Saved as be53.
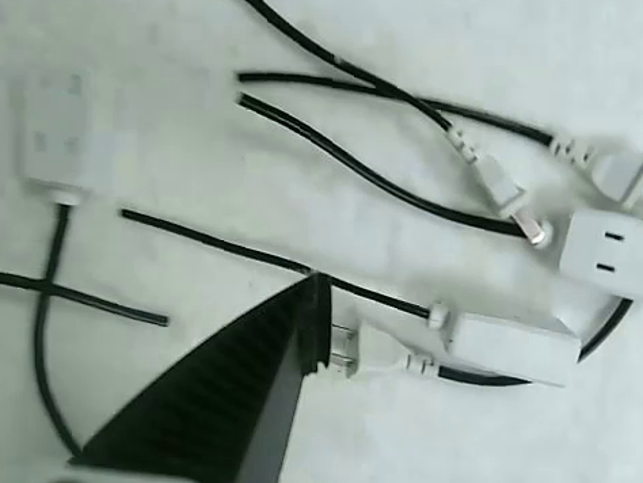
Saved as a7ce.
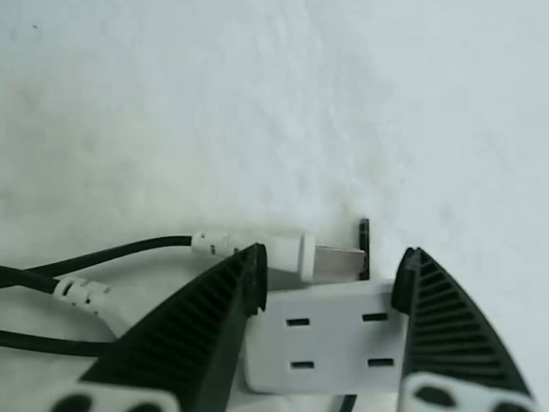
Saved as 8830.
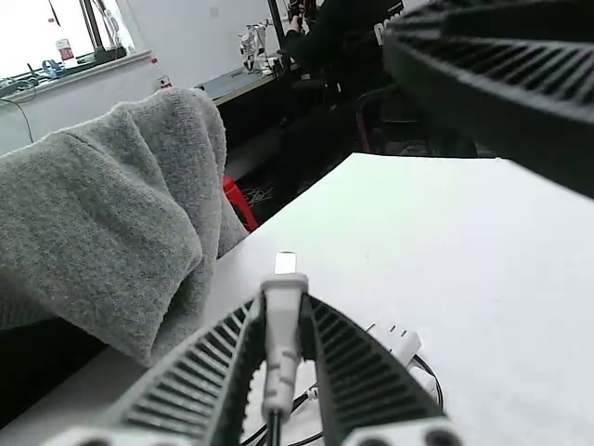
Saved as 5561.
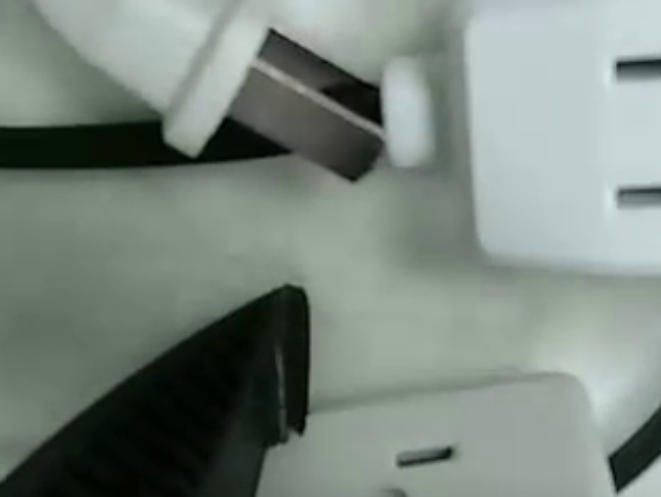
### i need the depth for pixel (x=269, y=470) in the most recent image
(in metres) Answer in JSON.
{"value_m": 0.12}

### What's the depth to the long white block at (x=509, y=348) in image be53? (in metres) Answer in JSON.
{"value_m": 0.23}

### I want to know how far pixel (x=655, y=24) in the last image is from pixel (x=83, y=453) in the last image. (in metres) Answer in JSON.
{"value_m": 0.07}

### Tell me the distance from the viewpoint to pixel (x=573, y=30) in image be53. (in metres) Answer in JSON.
{"value_m": 0.23}

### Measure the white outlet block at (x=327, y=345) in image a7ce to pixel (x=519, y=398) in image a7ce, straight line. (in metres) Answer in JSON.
{"value_m": 0.06}

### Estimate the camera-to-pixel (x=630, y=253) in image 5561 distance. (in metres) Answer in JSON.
{"value_m": 0.09}

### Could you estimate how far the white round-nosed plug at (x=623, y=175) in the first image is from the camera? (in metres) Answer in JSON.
{"value_m": 0.23}

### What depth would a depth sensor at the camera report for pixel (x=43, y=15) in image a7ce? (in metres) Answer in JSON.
{"value_m": 0.16}

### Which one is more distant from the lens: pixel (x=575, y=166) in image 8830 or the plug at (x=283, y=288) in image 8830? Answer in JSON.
{"value": "plug at (x=283, y=288) in image 8830"}

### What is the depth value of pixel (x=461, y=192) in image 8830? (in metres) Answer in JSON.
{"value_m": 0.48}

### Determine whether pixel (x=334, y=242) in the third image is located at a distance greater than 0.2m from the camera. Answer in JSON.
{"value": true}

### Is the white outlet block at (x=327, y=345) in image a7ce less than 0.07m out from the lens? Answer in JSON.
{"value": false}

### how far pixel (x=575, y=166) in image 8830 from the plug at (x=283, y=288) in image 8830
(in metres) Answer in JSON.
{"value_m": 0.09}

